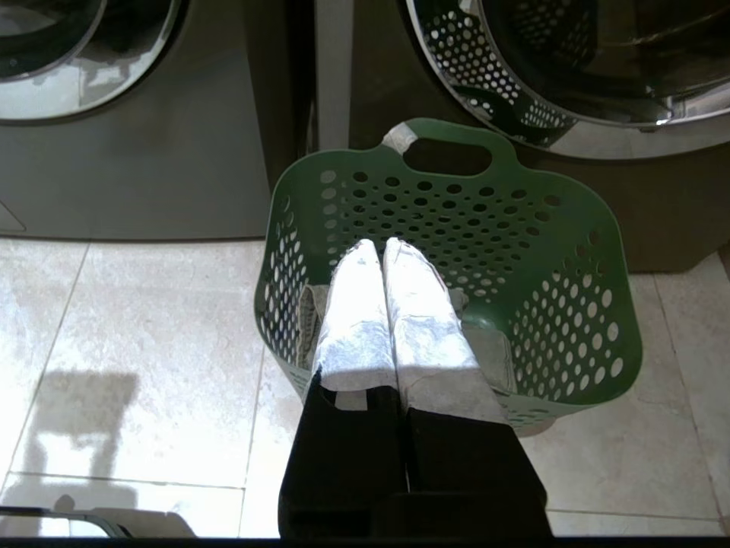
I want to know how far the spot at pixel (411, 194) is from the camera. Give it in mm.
Approx. 623 mm.
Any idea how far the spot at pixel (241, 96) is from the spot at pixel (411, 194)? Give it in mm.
Approx. 237 mm.
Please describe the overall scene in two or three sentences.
The photograph looks down at a green perforated basket standing on a light tiled floor, with some greyish fabric inside it. Behind the basket are two dark front-loading machines with round doors, which resemble laundry appliances. A gripper with white-covered fingertips and a black base extends over the basket from the bottom of the view.
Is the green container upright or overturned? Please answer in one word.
Upright
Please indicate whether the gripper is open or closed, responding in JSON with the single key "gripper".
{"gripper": "closed"}
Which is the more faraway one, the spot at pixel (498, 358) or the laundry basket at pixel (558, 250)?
The spot at pixel (498, 358).
